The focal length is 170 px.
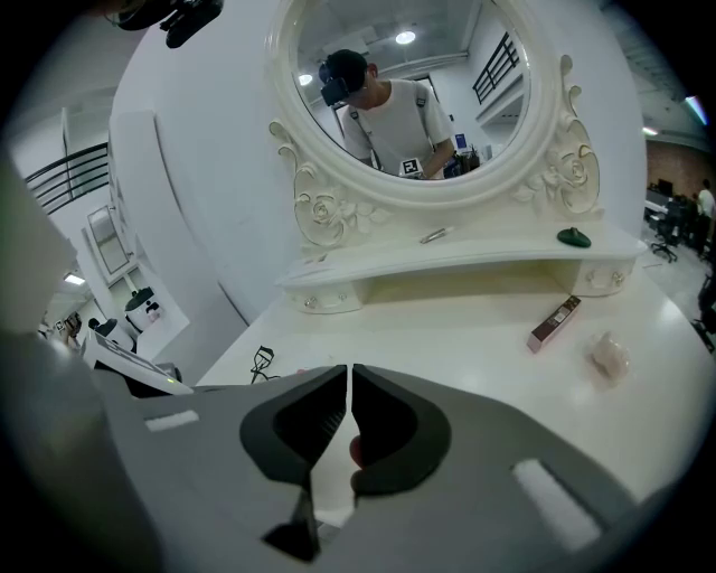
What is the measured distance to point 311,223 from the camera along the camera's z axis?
37.2 centimetres

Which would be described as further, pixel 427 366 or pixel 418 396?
pixel 427 366

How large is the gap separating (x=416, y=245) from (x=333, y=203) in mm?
187

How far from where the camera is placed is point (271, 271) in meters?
0.573

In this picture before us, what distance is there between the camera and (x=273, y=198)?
41.7 centimetres

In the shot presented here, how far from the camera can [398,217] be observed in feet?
1.014

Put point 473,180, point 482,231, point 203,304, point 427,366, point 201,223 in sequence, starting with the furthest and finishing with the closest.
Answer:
point 203,304 > point 201,223 > point 482,231 > point 473,180 > point 427,366

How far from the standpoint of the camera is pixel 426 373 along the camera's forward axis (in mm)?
179

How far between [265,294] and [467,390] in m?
0.723

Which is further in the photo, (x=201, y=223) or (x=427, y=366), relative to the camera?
(x=201, y=223)

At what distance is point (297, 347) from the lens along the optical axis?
28.6 cm

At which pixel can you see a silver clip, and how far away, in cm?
(434,235), 28.0 cm

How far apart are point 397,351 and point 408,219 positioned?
9.30 inches

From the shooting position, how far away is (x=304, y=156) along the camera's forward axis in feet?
0.947

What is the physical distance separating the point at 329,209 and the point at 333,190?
0.135 feet

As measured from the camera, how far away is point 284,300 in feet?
1.535

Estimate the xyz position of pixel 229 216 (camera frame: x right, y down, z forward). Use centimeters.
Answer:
(-44.8, -23.8, 50.6)

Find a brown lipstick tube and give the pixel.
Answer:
(554, 323)

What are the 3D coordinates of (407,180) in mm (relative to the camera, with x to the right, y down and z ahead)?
(93, -177, 261)
